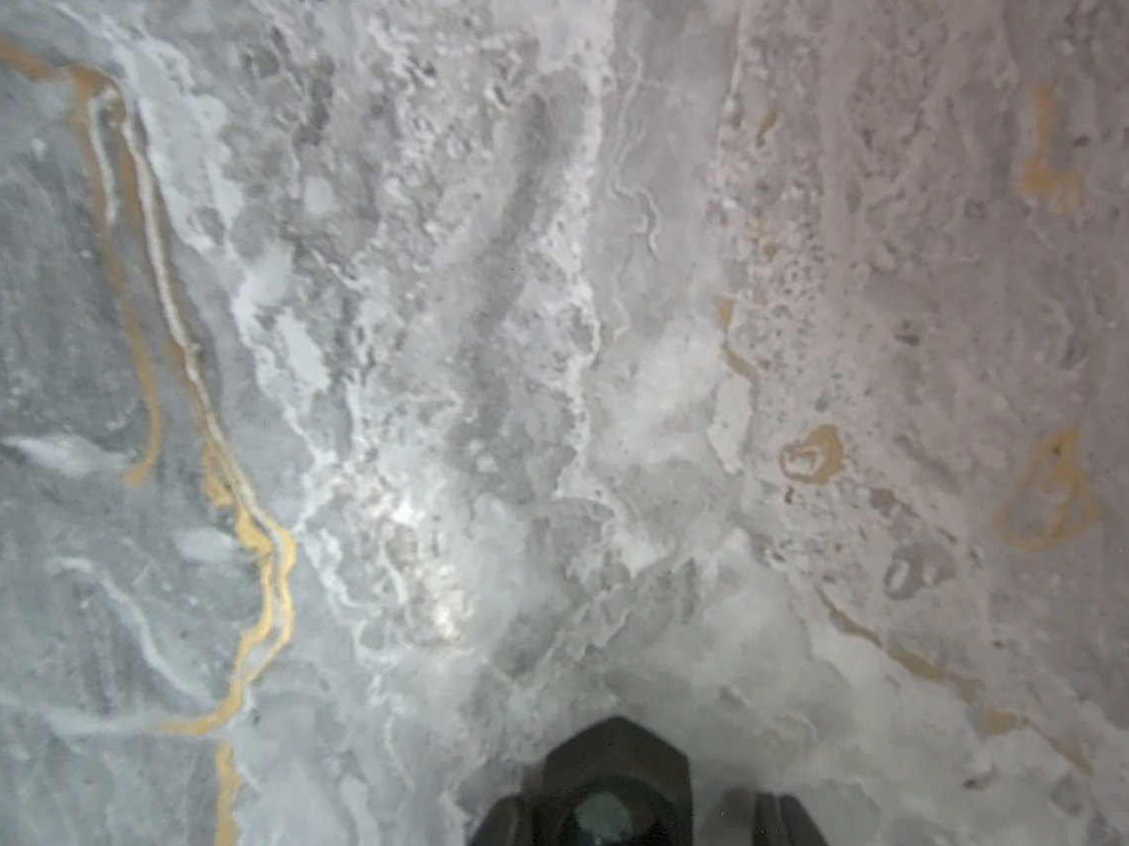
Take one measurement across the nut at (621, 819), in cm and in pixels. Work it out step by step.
Real span ≈ 2.1 cm
Opposite edges: (535, 819), (692, 819)
Span in pixels = 692 − 535 = 157 px
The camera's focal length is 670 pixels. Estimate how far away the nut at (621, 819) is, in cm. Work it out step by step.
Distance from the camera = focal length × real span / span in pixels = 670 × 2.1 / 157 = 9.0 cm
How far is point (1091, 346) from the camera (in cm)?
8.9
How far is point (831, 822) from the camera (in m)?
0.097
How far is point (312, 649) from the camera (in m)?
0.093
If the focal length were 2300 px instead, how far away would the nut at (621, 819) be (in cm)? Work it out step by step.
Distance from the camera = focal length × real span / span in pixels = 2300 × 2.1 / 157 = 30.8 cm
